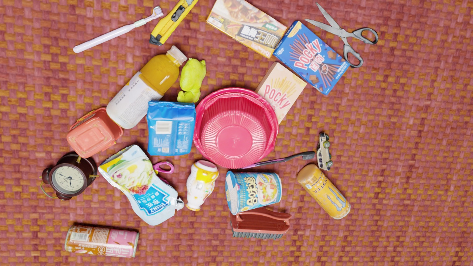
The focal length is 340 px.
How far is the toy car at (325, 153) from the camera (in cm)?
79.3
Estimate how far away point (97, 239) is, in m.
0.723
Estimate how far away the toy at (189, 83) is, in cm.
69.1
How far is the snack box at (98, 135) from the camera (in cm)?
67.8
